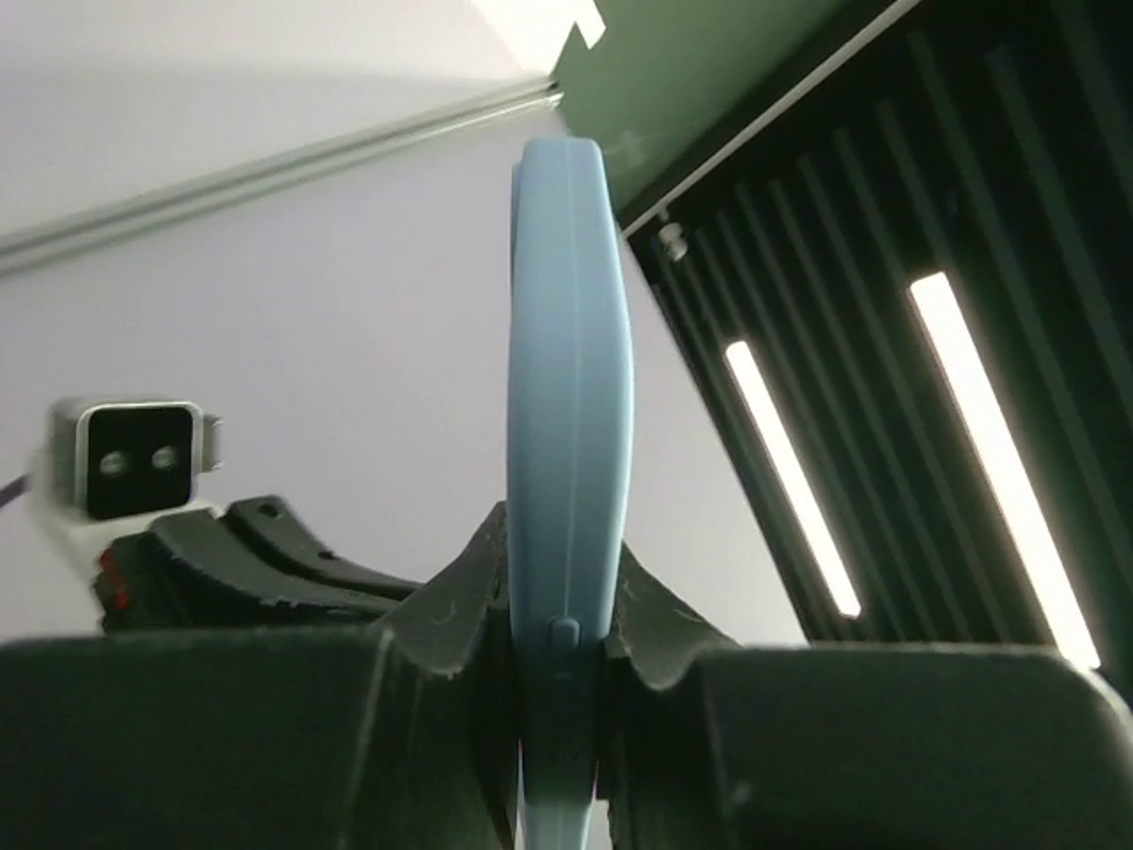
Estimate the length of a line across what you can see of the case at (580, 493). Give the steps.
Actual size ~ 1.4 cm
Edges: (508, 493), (627, 493)
Apparent size = 627 - 508 = 119 px
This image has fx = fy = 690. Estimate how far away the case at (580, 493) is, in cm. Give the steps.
Distance = focal length * actual size / apparent size = 690 * 1.4 / 119 = 8.1 cm
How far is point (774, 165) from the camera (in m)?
2.268
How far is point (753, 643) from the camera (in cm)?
7.7
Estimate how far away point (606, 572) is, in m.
0.083
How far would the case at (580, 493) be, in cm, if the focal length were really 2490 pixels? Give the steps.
Distance = focal length * actual size / apparent size = 2490 * 1.4 / 119 = 29.3 cm
